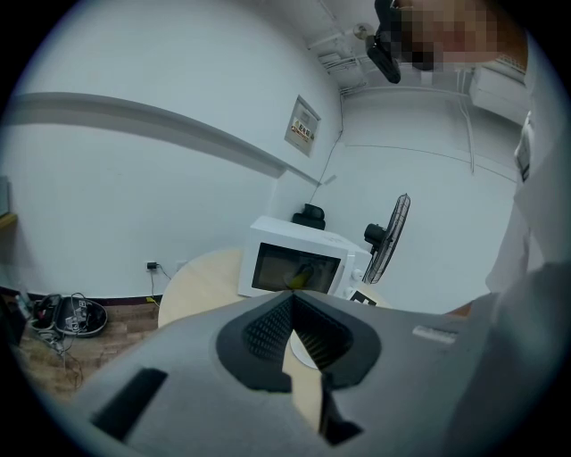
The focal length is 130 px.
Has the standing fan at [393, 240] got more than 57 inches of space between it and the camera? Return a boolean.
false
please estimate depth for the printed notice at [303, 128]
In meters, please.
approx. 1.30 meters
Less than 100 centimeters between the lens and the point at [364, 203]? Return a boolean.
false
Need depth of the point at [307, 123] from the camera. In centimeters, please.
approx. 131 centimeters
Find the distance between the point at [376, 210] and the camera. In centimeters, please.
approx. 140 centimeters
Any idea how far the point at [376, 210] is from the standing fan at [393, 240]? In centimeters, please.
approx. 58 centimeters
